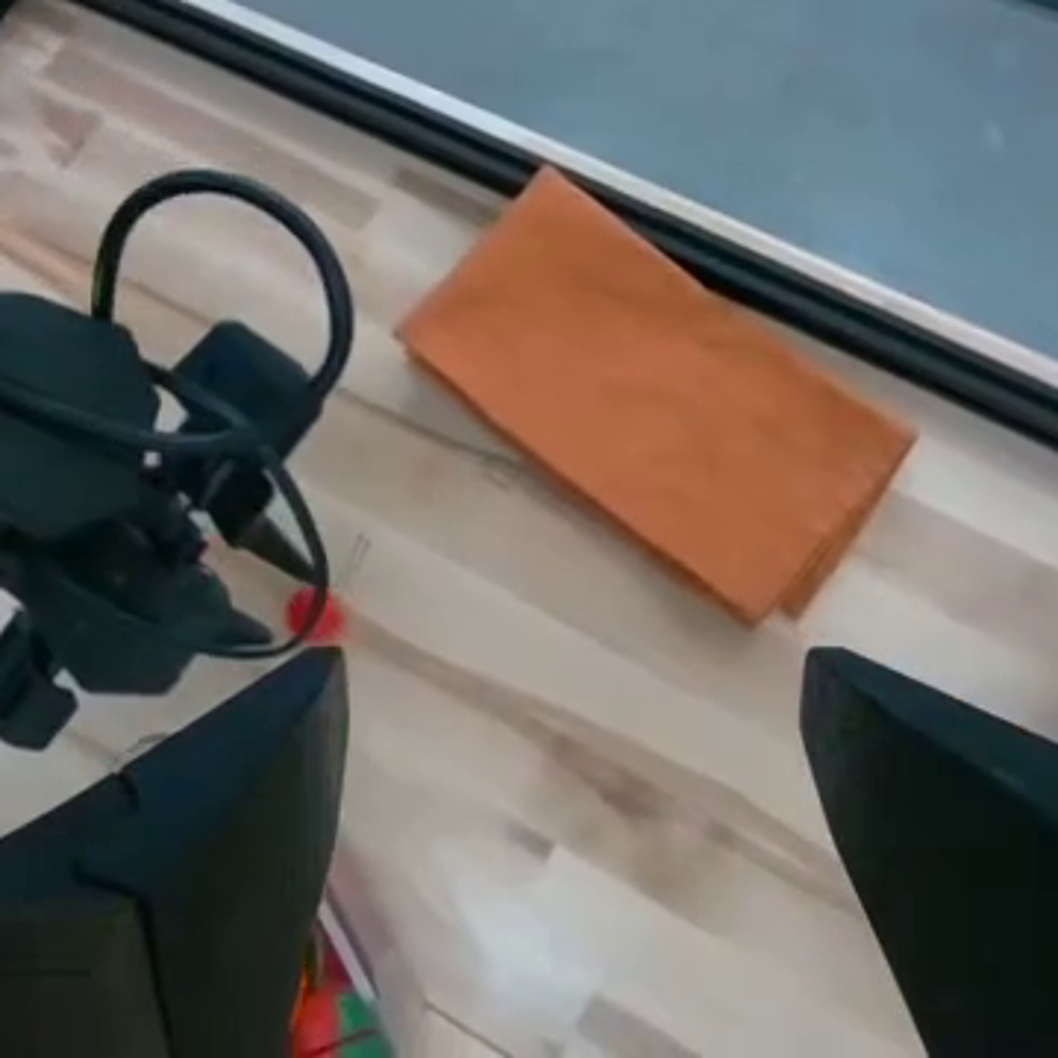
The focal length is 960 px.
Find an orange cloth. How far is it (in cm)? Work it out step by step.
Pixel: (636, 380)
Opposite edges: (470, 257), (850, 543)
Span in the image = sqrt((850 - 470)^2 + (543 - 257)^2) = 476 px
Physical span ≈ 23.0 cm
Distance = focal length * physical span / span in the image = 960 * 23.0 / 476 = 46.4 cm
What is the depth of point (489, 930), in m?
0.42
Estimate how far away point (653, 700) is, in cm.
44.1
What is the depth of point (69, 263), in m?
0.53
